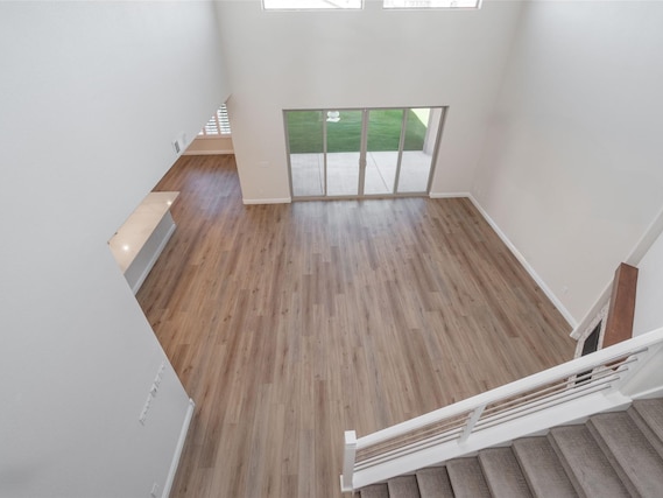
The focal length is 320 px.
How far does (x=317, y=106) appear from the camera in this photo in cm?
562

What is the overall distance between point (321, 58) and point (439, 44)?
1.91 meters

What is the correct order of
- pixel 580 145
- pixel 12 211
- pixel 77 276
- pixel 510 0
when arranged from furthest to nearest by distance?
pixel 510 0 > pixel 580 145 > pixel 77 276 > pixel 12 211

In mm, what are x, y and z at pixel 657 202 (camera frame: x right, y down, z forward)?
(3023, -431, 2977)

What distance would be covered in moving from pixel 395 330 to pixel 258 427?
2.00 meters

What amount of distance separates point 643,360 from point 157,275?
5623 millimetres

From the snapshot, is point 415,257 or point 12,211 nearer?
point 12,211

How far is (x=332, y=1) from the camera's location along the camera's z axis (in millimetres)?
4747

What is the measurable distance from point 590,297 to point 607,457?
243 centimetres

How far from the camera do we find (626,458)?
195cm

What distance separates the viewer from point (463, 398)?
3.49 metres

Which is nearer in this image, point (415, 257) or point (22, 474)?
point (22, 474)

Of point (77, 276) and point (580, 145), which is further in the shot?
point (580, 145)

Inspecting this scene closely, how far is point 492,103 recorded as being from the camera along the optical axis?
226 inches

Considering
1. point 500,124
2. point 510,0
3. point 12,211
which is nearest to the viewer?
point 12,211

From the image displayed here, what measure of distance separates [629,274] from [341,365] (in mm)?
3109

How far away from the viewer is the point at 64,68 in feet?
5.86

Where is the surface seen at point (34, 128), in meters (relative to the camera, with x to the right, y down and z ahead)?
(-1.48, -0.60, 1.58)

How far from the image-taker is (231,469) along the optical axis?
3.00 metres

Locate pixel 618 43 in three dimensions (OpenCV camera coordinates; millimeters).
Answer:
(2943, -2106, 3298)

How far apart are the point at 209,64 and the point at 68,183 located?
3.25m

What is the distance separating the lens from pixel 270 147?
6.04 m

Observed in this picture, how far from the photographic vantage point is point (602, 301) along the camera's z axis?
368 cm
